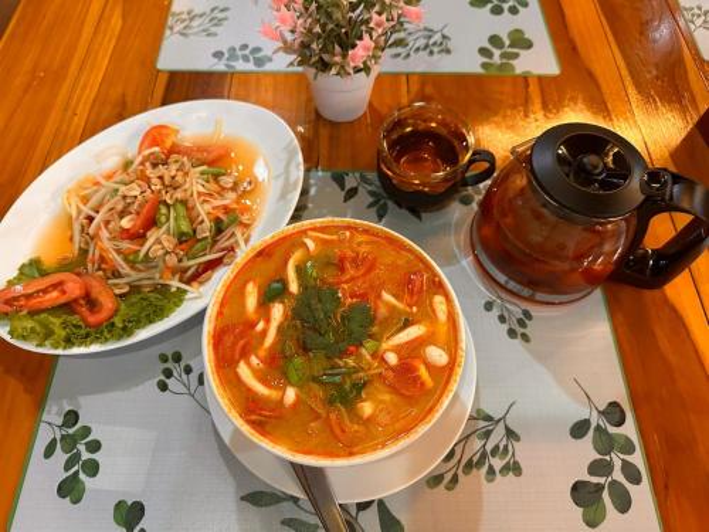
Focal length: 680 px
**Question:** How far away from the viewer does the white flower vase sit?
**Answer:** around 0.665m

**Question:** How far away from the viewer does the glass teacup sit?
**Answer:** around 0.649m

**Question:** How far away from the viewer does the black teapot lid sit?
**Answer:** around 0.510m

**Question:** How far away from the viewer does the spot at [441, 216] sit?
**Answer:** around 0.660m

